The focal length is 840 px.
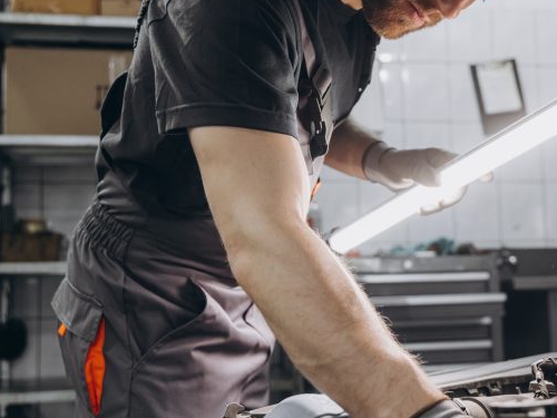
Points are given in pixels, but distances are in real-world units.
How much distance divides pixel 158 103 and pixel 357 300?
41cm

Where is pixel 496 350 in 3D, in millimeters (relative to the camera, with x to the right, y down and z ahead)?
(844, 550, 3225)

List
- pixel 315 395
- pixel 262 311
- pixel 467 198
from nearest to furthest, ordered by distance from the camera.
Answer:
pixel 315 395, pixel 262 311, pixel 467 198

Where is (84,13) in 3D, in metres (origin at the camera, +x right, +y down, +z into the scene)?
(-0.73, -0.74, 3.25)

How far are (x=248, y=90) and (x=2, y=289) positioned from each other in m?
2.76

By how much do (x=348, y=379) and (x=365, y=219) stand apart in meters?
0.80

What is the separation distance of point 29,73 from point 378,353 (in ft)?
8.95

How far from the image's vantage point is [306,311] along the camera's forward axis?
0.90m

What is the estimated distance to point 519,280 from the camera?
3345 mm

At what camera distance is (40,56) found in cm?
327

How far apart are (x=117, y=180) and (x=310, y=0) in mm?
449

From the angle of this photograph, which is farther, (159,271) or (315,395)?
(159,271)

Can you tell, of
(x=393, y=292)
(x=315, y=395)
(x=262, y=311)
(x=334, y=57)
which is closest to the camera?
(x=315, y=395)

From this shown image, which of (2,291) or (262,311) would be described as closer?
(262,311)

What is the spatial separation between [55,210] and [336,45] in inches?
97.8

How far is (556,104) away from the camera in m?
1.14

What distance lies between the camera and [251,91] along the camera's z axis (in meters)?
1.03

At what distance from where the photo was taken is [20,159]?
3.59m

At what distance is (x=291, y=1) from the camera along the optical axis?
124 centimetres

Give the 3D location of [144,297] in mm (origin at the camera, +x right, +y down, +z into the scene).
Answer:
(-220, 145, 1444)

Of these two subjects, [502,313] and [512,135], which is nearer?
[512,135]

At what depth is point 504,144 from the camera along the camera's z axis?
1224mm

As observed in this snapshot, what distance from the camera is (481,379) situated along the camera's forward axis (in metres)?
1.05
